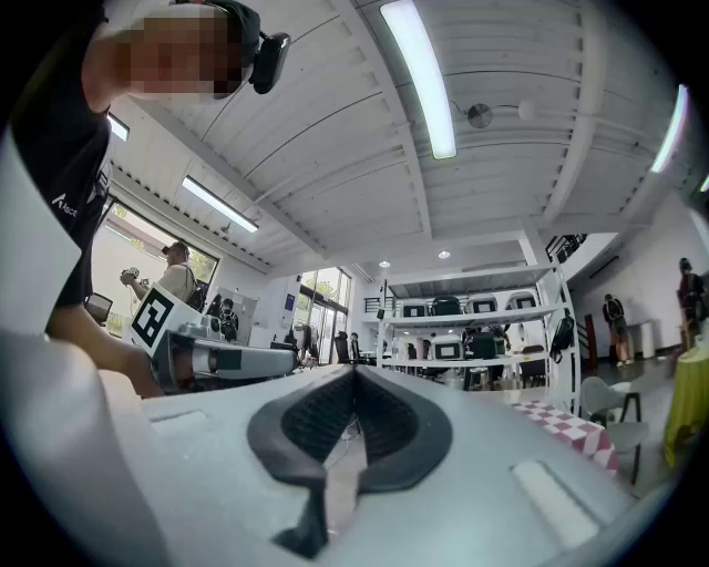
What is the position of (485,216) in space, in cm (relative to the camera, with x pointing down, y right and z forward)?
(-100.0, 193.9, 200.5)

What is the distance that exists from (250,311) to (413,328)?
3394 millimetres

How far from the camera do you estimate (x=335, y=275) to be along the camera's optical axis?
5825 millimetres

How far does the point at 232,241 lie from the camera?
3.267 metres

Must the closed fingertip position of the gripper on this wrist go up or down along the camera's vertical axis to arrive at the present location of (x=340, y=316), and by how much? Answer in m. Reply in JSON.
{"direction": "down", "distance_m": 1.086}

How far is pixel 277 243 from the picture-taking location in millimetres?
3269

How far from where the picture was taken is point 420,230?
100.68 inches

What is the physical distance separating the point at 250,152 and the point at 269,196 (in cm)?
70.5

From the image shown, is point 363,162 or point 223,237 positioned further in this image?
point 223,237

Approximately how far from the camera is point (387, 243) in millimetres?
2832

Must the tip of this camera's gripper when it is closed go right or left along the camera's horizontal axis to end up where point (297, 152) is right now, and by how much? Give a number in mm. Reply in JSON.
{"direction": "left", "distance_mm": 623}

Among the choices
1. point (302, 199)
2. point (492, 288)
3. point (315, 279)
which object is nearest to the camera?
point (492, 288)

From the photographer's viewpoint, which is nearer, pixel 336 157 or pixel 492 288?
pixel 336 157

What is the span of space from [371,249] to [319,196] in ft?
4.233

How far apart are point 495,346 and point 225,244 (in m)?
4.966

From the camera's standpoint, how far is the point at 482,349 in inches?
50.89

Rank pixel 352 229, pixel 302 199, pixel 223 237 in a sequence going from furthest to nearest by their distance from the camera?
1. pixel 223 237
2. pixel 352 229
3. pixel 302 199

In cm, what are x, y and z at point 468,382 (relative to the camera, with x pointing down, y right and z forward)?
(139.5, 159.8, 189.1)

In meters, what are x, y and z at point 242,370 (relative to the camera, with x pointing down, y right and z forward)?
(0.079, -0.103, 0.126)

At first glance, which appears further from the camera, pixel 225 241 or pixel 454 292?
pixel 225 241

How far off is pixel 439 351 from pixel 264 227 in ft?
10.820

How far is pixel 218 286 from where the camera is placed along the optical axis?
123.00 inches

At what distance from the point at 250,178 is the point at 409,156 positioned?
1961 mm

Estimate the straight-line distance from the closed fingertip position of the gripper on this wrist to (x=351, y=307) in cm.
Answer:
571.4

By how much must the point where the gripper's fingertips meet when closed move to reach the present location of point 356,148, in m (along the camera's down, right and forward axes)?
(-1.457, 0.021, 1.353)

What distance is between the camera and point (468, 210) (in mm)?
1998

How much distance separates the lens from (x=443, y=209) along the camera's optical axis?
2082 mm
